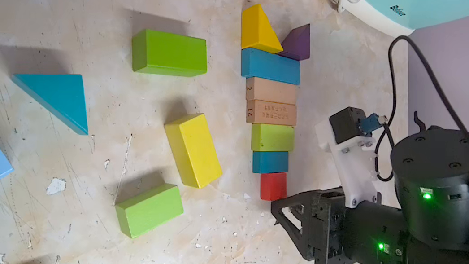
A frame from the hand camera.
Would denying that the dark green block at [166, 53] is to the right of the red cube at [274, 181] be a mistake?
Answer:
no
Does moving the dark green block at [166, 53] leftward, as the camera sees it, eat into the gap between it and the red cube at [274, 181]?
Answer:
no
